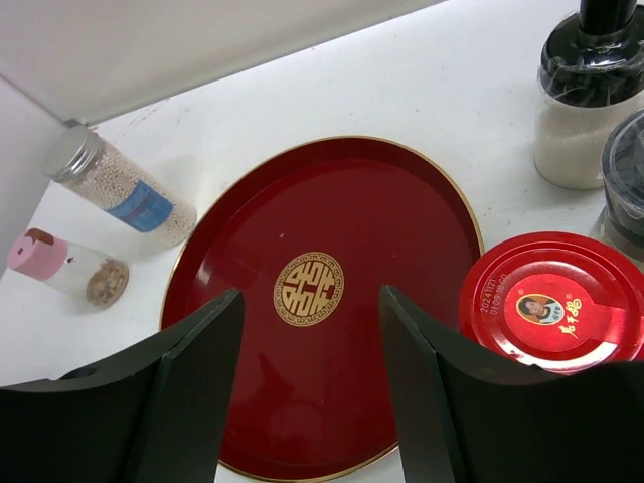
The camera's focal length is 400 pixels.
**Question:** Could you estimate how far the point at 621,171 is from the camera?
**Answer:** Roughly 15.8 centimetres.

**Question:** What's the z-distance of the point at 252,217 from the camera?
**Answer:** It's about 42.5 centimetres away.

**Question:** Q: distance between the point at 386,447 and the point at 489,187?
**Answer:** Approximately 21.4 centimetres.

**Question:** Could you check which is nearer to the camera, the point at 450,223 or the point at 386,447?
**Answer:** I'd say the point at 386,447.

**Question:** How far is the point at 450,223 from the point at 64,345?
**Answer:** Around 46.3 centimetres.

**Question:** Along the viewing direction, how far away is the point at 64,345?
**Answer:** 47.2 centimetres or so.

